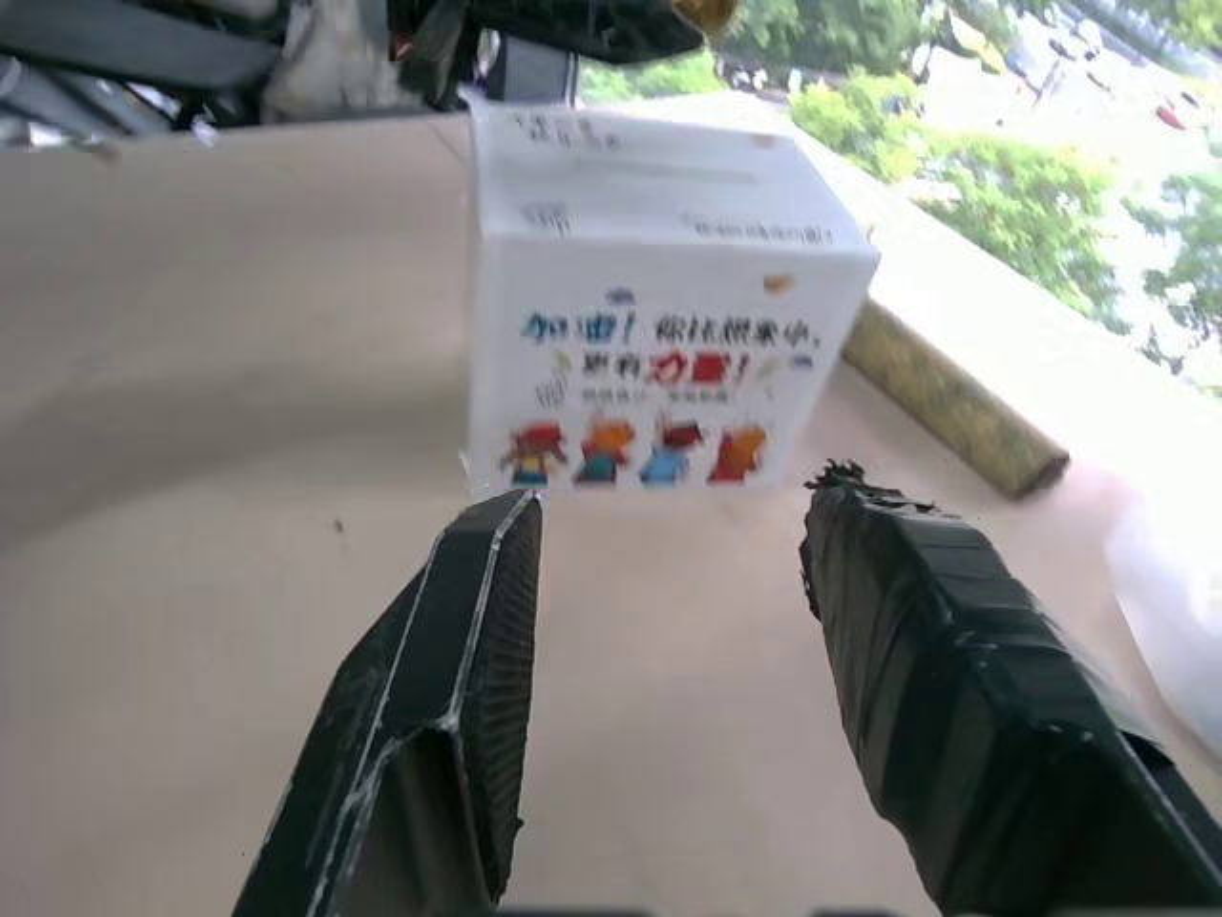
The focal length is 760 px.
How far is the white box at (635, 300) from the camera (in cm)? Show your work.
Actual size ≈ 17.3 cm
Endpoints: (475, 298), (858, 305)
Size in pixels = √((858 − 475)² + (305 − 298)²) = 383 px
Distance from the camera = focal length × actual size / size in pixels = 760 × 17.3 / 383 = 34.3 cm
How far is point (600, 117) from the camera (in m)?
0.375
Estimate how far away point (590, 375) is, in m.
0.349
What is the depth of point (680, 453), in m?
0.387
